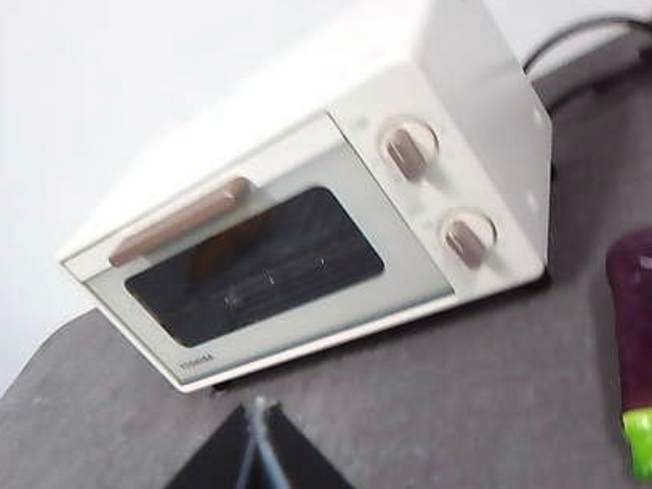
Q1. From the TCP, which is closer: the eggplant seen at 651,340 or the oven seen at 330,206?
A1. the eggplant

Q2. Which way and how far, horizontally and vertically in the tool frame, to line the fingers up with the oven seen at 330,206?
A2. right 4.8 cm; down 5.9 cm

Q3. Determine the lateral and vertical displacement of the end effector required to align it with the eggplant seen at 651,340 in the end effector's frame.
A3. right 20.2 cm; down 9.3 cm

